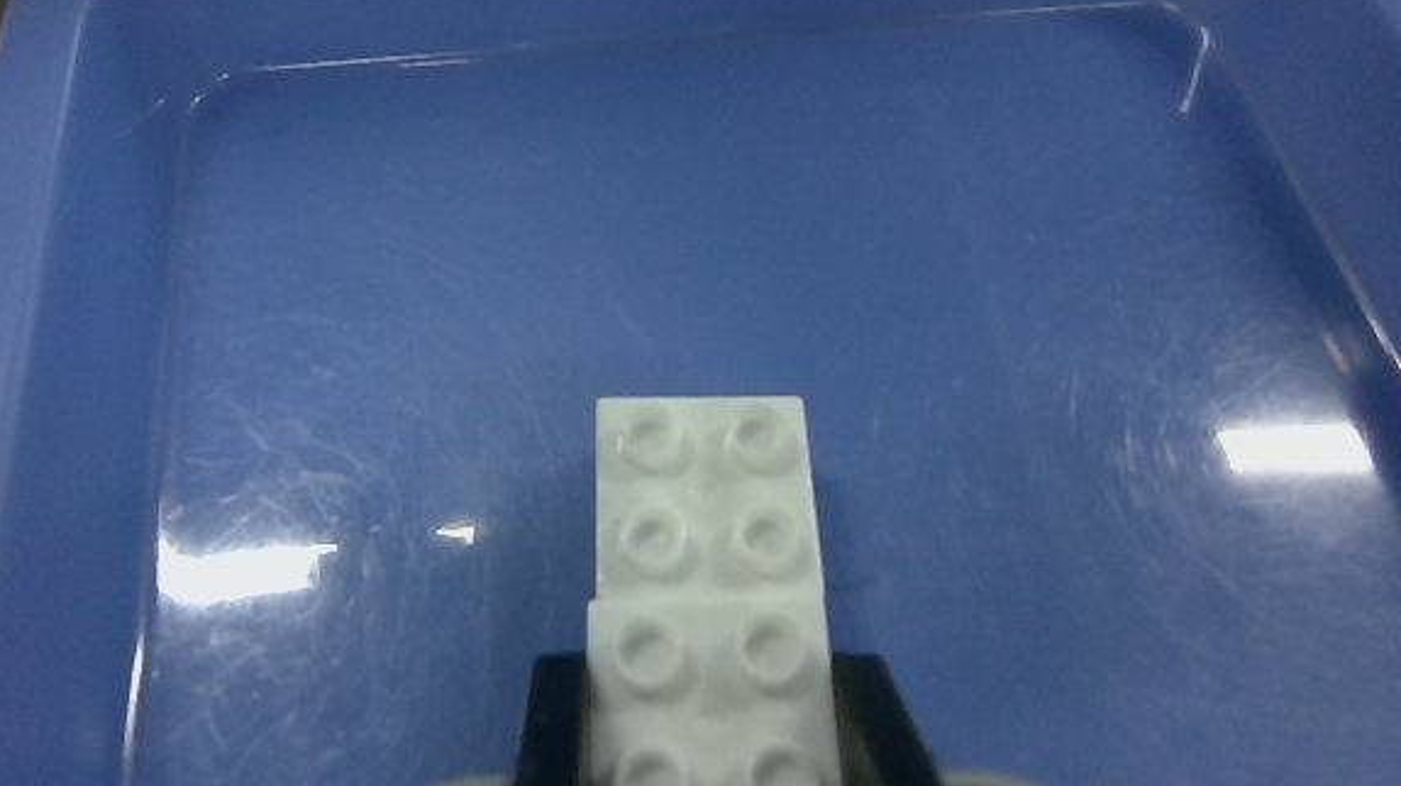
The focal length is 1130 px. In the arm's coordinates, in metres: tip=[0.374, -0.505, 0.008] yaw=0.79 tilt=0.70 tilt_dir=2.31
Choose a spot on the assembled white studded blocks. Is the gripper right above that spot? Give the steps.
Assembled white studded blocks: pixel (701, 513)
Going straight down, the gripper lands at: (711, 733)
Offset right in the image ≈ -0.001 m
Offset up in the image ≈ 0.028 m
Image right, in the arm's axes = (cos(yaw), sin(yaw)) = (cos(0.79), sin(0.79)) = (0.704, 0.710)
Image up, in the arm's axes = (-sin(yaw), cos(yaw)) = (-0.710, 0.704)
Move = offset right * image right + offset up * image up = -0.001 * (0.704, 0.710) + 0.028 * (-0.710, 0.704) = (-0.021, 0.019) m
New position = tip + move = (0.374, -0.505) + (-0.021, 0.019) = (0.353, -0.486) m
Length of the move = sqrt((-0.021)^2 + 0.019^2) = 0.028 m
Lined up (within 0.02 m)? 0.028 >= 0.02, so no
